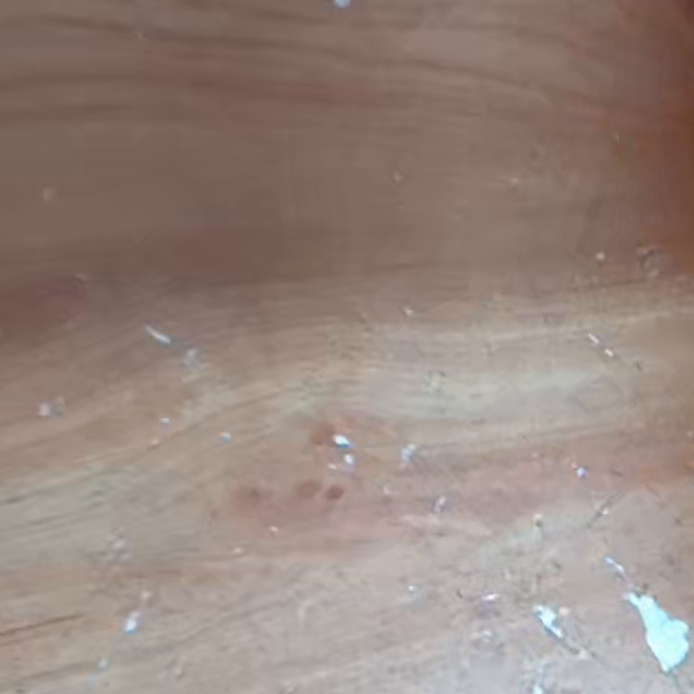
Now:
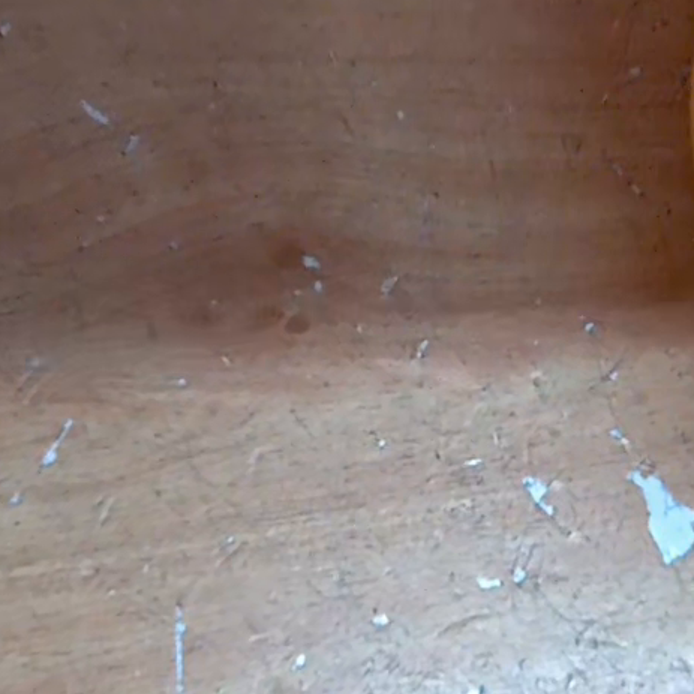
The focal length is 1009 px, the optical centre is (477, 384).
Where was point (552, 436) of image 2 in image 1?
[556, 569]
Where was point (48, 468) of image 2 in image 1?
[130, 634]
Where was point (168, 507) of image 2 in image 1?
[233, 659]
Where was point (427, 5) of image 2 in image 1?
[425, 221]
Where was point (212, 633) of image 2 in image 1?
out of view
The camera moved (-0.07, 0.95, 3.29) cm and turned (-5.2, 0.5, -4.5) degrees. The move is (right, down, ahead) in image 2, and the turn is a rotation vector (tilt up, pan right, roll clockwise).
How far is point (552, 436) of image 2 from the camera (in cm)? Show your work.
Match in image 1: (556, 569)
Lens distortion: small, but non-square pixels can throw off triangulation
Depth ≈ 18.6 cm
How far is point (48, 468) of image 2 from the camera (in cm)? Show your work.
Match in image 1: (130, 634)
Lens distortion: small, but non-square pixels can throw off triangulation
Depth ≈ 17.4 cm
